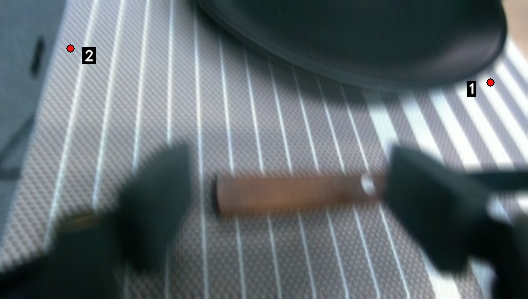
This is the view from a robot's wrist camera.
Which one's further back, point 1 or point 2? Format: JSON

{"estimate": "point 1"}

